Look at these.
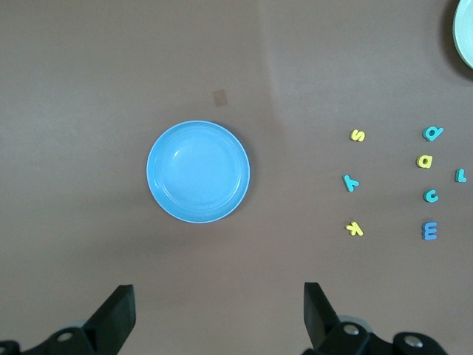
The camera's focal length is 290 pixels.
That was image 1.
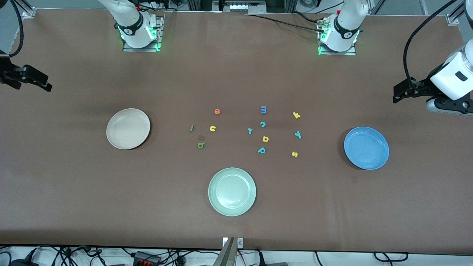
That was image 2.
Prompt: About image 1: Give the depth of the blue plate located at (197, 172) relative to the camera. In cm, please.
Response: 56.6 centimetres.

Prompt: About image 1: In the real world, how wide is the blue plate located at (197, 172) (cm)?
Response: 19.8 centimetres.

